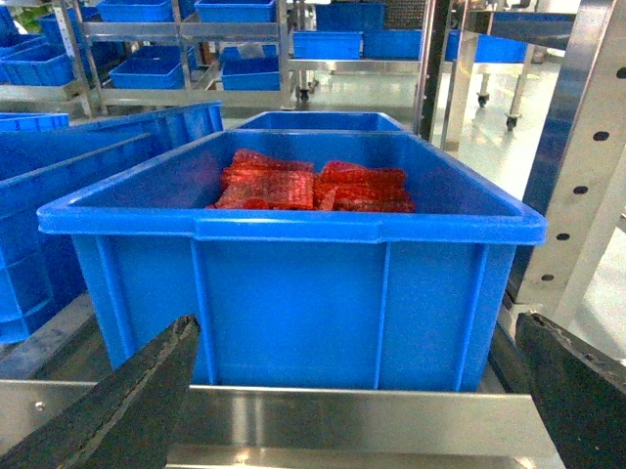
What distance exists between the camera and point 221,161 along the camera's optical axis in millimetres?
670

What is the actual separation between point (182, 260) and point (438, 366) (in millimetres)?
220

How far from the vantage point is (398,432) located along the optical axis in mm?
336

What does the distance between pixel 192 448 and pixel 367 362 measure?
186 millimetres

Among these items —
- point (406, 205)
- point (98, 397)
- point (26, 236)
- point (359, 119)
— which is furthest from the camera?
point (359, 119)

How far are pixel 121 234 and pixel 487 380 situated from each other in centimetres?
34.4

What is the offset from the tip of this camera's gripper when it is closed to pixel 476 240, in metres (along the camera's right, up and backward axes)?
(0.097, 0.025, -0.163)

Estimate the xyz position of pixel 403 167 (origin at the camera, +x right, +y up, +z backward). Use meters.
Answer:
(0.150, 0.135, -0.699)

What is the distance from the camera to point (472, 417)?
0.327 metres

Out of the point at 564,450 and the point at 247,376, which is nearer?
the point at 564,450

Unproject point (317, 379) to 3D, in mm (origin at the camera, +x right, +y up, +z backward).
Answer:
(-1, -115, -332)

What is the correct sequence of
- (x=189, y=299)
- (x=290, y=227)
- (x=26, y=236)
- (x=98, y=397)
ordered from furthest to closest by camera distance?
(x=26, y=236) → (x=189, y=299) → (x=290, y=227) → (x=98, y=397)

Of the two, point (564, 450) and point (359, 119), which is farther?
point (359, 119)

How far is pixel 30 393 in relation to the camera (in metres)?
0.331

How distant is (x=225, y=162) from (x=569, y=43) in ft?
1.699

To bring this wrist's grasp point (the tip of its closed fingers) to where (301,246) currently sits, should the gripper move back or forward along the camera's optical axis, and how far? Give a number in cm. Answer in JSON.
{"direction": "forward", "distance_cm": 17.8}

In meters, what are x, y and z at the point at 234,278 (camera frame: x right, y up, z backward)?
(-0.063, -0.026, -0.292)

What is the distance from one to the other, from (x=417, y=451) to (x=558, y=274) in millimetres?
233

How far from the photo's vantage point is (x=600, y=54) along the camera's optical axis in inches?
12.07

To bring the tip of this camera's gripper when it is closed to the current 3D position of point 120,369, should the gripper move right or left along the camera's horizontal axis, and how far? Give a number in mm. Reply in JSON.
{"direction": "left", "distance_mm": 48}

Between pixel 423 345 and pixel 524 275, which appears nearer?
pixel 423 345

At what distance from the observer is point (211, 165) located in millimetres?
623

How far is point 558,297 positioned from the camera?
42.6cm

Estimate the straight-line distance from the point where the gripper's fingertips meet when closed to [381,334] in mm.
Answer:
211

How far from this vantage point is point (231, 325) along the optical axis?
1.019ft

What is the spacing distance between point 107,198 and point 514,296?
1.376 feet

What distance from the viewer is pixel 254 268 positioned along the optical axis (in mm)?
287
